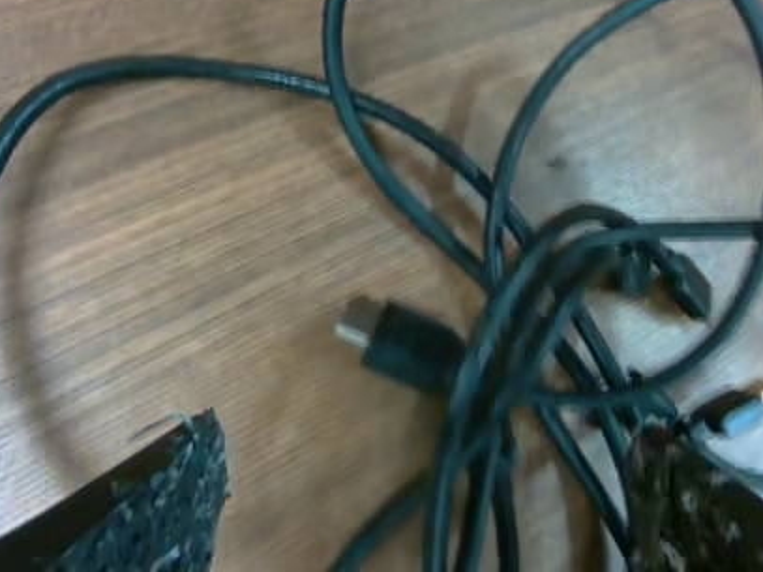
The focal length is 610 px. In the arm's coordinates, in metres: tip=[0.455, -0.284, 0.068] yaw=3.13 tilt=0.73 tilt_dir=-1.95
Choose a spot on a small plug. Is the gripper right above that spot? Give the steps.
Small plug: pixel (411, 347)
Spot straight below the gripper: (344, 415)
Offset right in the image ≈ 0.015 m
Offset up in the image ≈ 0.018 m
Image right, in the arm's axes = (cos(yaw), sin(yaw)) = (cos(3.13), sin(3.13)) = (-1.000, 0.012)
Image up, in the arm's axes = (-sin(yaw), cos(yaw)) = (-0.012, -1.000)
Move = offset right × image right + offset up × image up = 0.015 × (-1.000, 0.012) + 0.018 × (-0.012, -1.000) = (-0.015, -0.018) m
Target = tip + move = (0.455, -0.284) + (-0.015, -0.018) = (0.440, -0.302) m
Length of the move = √((-0.015)² + (-0.018)²) = 0.023 m
Lined up (within 0.02 m)? 0.023 ≥ 0.02, so no
